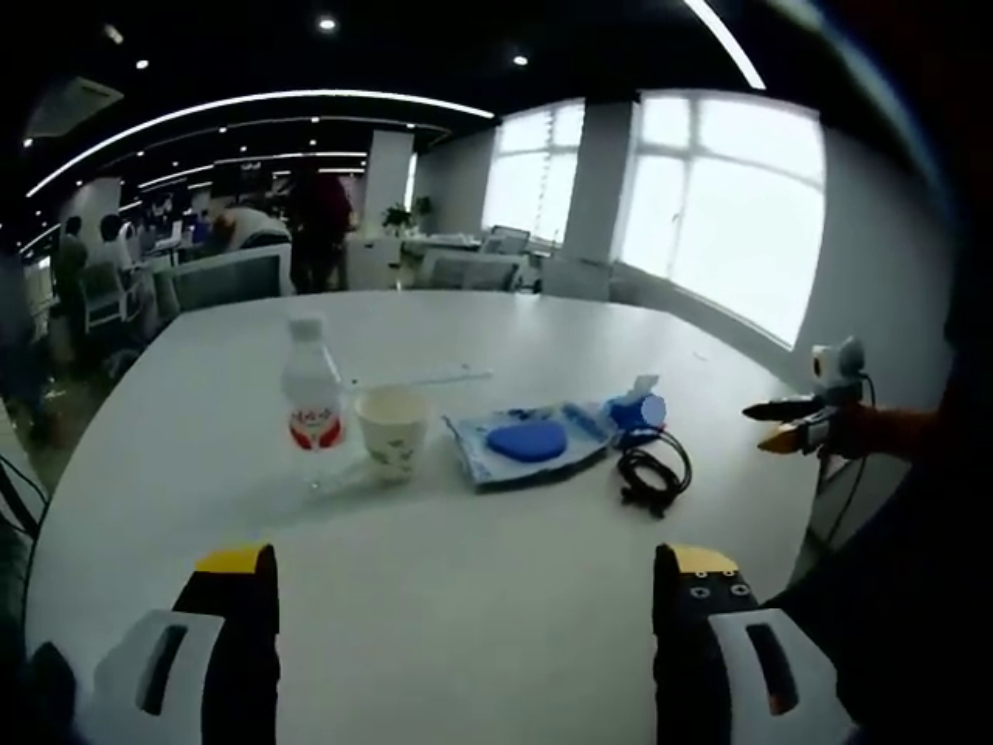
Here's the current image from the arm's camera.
Should someone behind the camera, looking the same way, grab the bottle at pixel [312, 381] with their left or right hand if they want to reach across their body? Return JSON. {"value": "right"}
If this picture were projected onto a screen, which side would the bottle at pixel [312, 381] be on for the audience in front: right or left? Return JSON. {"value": "left"}
